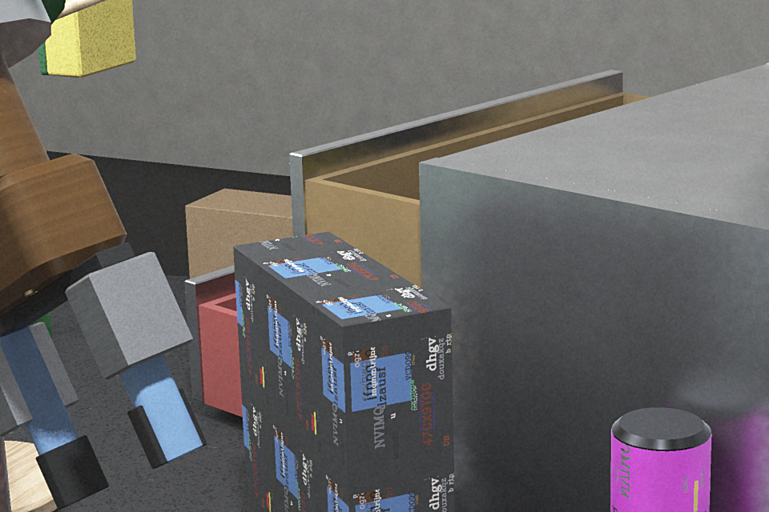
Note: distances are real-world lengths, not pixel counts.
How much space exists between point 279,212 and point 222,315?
0.255 meters

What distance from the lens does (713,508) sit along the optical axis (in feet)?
3.105

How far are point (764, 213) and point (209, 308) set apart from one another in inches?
18.91

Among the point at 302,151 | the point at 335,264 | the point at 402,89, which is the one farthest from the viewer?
the point at 402,89

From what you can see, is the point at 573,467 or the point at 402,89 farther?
the point at 402,89

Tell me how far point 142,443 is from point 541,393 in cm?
45.4

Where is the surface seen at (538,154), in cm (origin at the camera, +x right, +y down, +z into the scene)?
(9.4, -6.2, 105.3)

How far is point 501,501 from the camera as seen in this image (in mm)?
1058

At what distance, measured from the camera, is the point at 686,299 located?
3.038 feet

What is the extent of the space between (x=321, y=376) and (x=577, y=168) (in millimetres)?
224

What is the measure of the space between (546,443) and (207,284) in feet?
1.137

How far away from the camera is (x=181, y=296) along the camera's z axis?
158.9 cm

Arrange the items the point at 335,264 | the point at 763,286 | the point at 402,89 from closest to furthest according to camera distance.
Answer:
the point at 763,286 → the point at 335,264 → the point at 402,89

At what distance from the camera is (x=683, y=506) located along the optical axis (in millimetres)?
908

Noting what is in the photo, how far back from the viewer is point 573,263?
3.199 ft

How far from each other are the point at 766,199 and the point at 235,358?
0.456 meters

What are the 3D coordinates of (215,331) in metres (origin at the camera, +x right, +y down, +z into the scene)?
(-0.123, 0.055, 1.257)

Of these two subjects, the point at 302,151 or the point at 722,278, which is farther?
the point at 302,151

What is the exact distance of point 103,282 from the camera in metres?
0.585

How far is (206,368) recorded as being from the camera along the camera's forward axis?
1.275 m

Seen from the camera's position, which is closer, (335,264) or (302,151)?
(335,264)

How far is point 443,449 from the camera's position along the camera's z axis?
90.0 cm

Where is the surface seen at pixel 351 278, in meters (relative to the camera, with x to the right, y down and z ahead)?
(-0.018, 0.012, 0.931)
